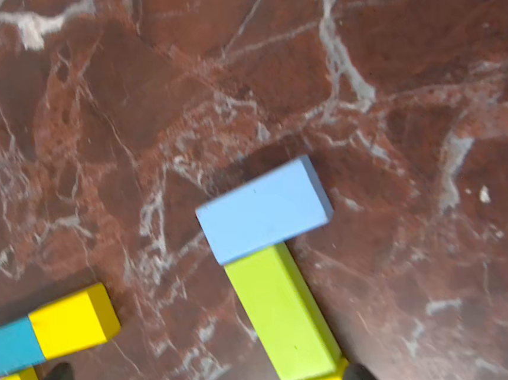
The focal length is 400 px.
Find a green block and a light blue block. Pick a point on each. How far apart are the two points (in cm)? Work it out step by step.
Green block: at (271, 289), depth ≈ 19.1 cm
Light blue block: at (279, 205), depth ≈ 18.3 cm
Offset across the image ≈ 3.8 cm
Depth offset = 19.1 - 18.3 = 0.8 cm
Total distance = √(offset across the image² + depth offset²) = √(3.8² + 0.8²) = 3.9 cm
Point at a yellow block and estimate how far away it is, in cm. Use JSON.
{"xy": [74, 323], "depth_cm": 25.3}
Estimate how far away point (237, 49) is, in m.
0.20
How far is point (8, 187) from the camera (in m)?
0.28
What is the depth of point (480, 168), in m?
0.16
